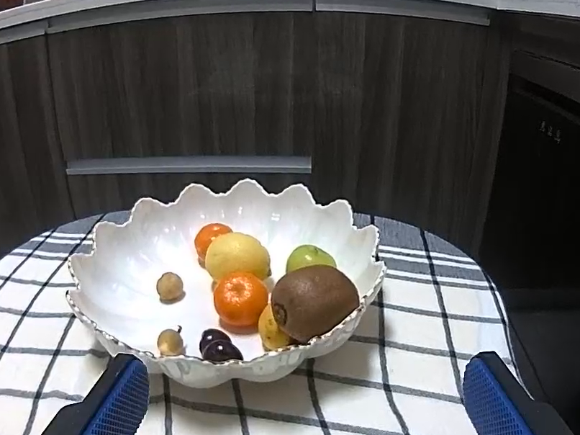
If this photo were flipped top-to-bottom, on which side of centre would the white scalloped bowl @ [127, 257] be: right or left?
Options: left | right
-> left
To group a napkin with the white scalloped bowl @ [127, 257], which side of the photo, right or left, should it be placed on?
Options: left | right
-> left
